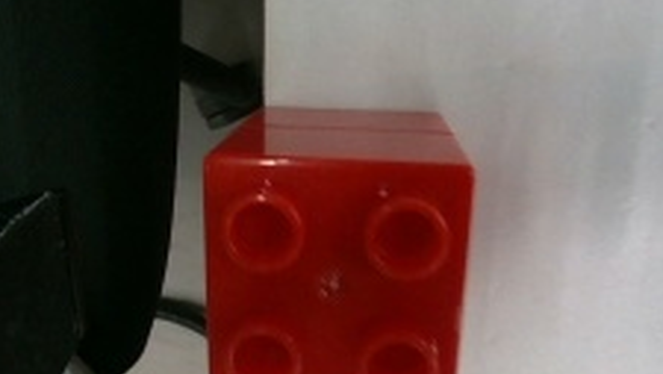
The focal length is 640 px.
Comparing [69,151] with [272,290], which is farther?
[69,151]

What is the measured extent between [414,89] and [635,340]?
0.061 metres

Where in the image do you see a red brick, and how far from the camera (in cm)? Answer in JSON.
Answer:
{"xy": [337, 257], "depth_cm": 7.4}

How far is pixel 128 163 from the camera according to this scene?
0.841 feet

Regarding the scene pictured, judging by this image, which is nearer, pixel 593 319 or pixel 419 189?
pixel 419 189

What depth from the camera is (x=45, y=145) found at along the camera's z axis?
0.745ft

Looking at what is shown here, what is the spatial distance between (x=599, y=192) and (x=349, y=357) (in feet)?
0.195

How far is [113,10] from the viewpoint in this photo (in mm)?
237

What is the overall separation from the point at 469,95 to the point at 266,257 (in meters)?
0.052

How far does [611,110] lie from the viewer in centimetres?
10.9

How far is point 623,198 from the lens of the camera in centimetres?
11.2

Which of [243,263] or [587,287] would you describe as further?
[587,287]

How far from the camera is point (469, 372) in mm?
120

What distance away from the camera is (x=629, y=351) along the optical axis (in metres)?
0.118

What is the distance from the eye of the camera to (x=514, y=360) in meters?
0.119

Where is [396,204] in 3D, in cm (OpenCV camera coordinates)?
(0.7, 0.2, 7.0)

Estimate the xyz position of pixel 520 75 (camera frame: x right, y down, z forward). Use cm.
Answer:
(3.1, -1.9, 10.7)
